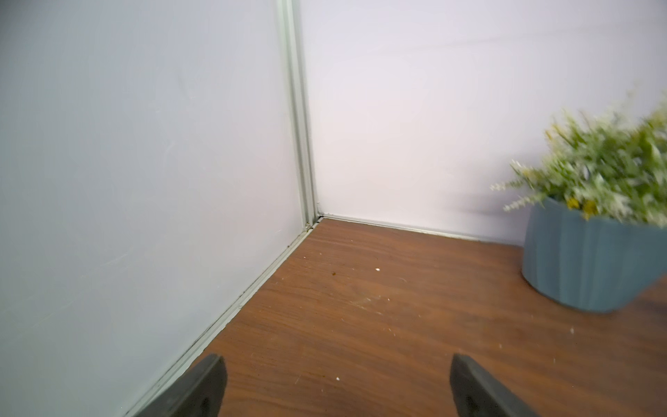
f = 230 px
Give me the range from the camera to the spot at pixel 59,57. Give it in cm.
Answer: Roughly 18.5 centimetres
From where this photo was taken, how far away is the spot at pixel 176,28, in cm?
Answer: Roughly 26.4 centimetres
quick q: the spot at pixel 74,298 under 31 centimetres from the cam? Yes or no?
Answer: Yes
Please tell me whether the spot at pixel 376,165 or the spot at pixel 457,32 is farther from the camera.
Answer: The spot at pixel 376,165
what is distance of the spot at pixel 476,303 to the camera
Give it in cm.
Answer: Roughly 31.3 centimetres
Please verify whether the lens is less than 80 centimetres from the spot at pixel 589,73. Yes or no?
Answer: Yes
